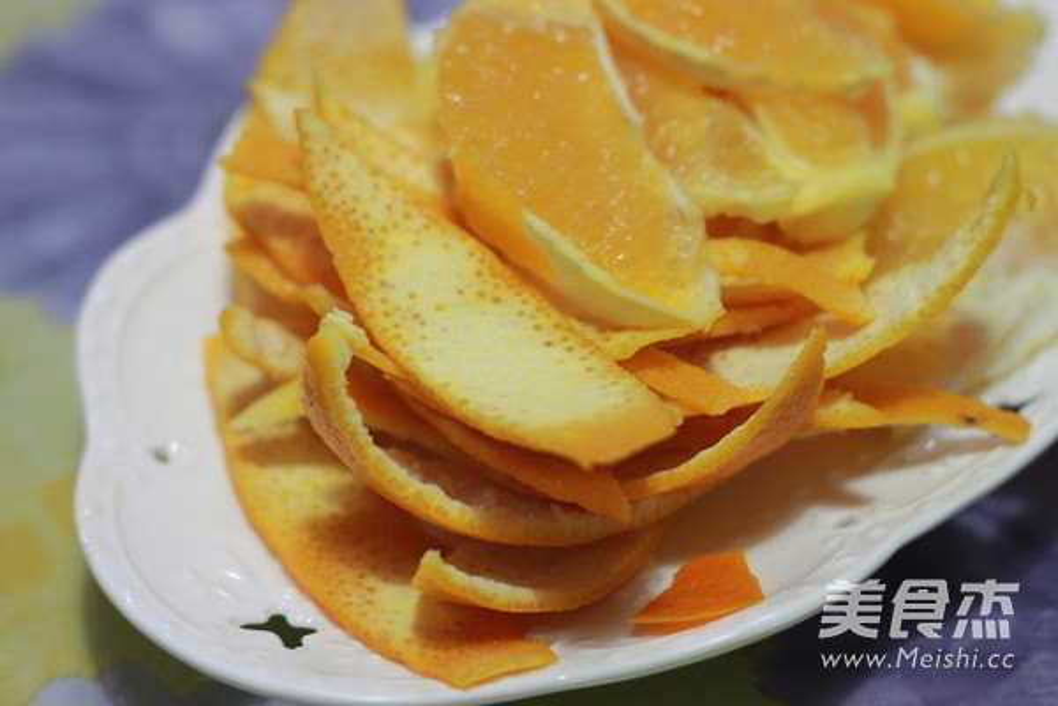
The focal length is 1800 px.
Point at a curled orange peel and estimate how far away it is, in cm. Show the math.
Position in the image: (469, 322)
Endpoints: (300, 124), (625, 456)
Size in the image = sqrt((625 - 300)**2 + (456 - 124)**2) = 465 px
Actual size ~ 6.5 cm
Distance = focal length * actual size / size in the image = 1800 * 6.5 / 465 = 25.2 cm
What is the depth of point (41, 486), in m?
0.309
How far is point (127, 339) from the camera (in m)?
0.302
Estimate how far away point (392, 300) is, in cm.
25.6
